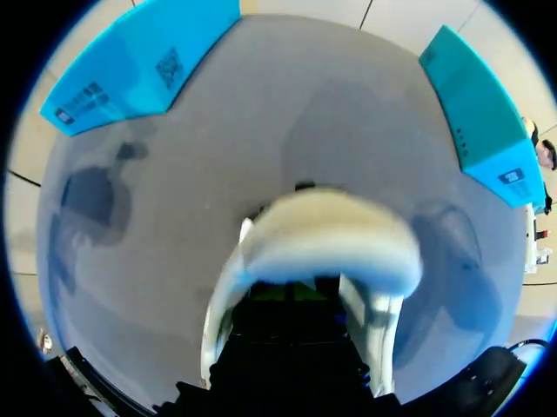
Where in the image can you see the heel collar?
(326, 235)

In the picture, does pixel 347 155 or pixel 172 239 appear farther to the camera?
pixel 347 155

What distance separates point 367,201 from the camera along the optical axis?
15.7 cm

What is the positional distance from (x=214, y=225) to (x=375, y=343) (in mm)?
141

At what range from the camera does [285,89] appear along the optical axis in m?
0.17

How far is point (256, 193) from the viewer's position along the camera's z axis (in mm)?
151

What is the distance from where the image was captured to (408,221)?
0.16 meters

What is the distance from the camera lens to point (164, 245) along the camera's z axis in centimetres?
13.7

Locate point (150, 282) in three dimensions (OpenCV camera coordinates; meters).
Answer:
(-0.135, 0.067, 0.130)

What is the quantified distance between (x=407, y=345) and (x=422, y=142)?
0.25 m

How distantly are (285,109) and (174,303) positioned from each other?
0.22m

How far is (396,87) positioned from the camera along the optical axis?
19.2 cm

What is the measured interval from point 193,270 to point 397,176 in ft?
0.71

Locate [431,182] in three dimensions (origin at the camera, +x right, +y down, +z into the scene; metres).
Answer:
(0.168, -0.037, 0.170)

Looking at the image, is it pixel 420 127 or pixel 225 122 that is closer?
pixel 225 122

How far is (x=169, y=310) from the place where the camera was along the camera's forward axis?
0.13 metres

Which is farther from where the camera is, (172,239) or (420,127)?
(420,127)

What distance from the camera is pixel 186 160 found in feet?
0.49
